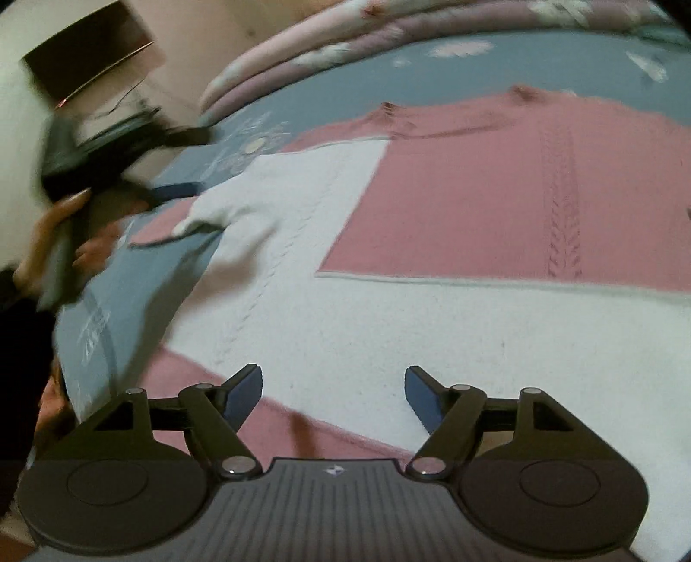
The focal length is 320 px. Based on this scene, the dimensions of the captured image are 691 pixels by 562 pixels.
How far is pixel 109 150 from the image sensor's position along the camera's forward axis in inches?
7.84

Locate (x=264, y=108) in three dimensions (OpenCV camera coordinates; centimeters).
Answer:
(-21.0, -54.2, 79.3)

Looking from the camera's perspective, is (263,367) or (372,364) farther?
(263,367)

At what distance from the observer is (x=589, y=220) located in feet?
0.503

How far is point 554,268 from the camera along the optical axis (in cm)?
15.2

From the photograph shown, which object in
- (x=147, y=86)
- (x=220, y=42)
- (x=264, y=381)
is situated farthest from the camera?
(x=220, y=42)

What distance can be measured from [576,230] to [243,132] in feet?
2.501

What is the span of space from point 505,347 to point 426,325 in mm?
46

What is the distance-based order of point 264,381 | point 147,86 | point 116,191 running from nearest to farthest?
point 264,381 → point 116,191 → point 147,86

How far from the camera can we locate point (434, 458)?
0.061 metres

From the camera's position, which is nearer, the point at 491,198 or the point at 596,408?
the point at 596,408

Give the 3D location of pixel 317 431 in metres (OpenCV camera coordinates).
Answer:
(-0.011, 0.073, 0.164)

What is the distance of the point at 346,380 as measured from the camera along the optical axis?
17.5 cm

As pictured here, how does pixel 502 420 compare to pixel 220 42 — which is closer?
pixel 502 420

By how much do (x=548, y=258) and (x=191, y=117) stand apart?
2068 mm

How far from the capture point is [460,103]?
0.317m

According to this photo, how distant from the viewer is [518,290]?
0.514 ft

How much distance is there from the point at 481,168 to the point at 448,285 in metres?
0.122

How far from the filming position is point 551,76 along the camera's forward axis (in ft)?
0.939

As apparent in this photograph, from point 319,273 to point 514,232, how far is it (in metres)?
0.141

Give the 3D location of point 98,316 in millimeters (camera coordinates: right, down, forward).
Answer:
(-432, 35, 462)

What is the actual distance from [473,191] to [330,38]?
0.892 m

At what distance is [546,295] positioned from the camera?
0.146 metres
